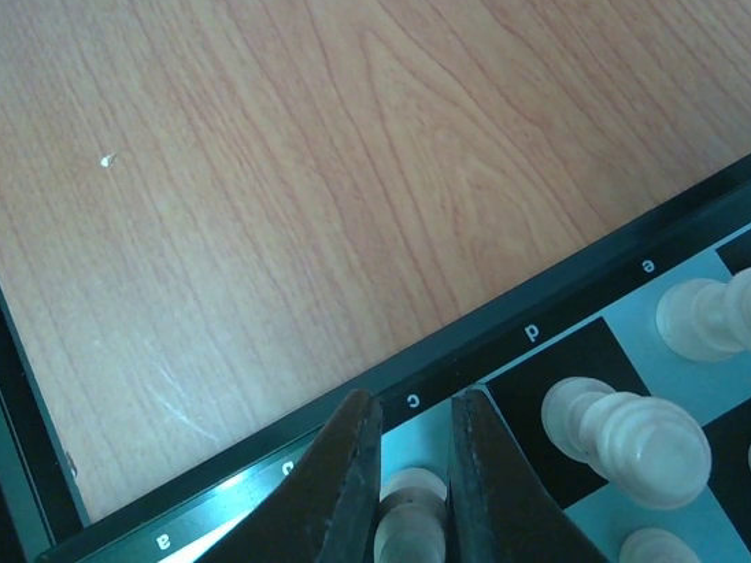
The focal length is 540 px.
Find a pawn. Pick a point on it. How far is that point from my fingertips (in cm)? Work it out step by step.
Where the fingertips would meet: at (418, 423), depth: about 9.5 cm
Pawn: at (642, 443), depth: about 7.5 cm
Forward = object depth - fingertip depth = 7.5 - 9.5 = -2.0 cm
Right of the fingertips: about 3.1 cm
Down from the fingertips: about -0.4 cm
Distance = sqrt(forward^2 + right^2 + down^2) = sqrt((-2.0)^2 + 3.1^2 + (-0.4)^2) = 3.7 cm
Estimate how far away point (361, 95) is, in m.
0.16
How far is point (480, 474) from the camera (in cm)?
6.2
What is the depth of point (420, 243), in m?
0.15
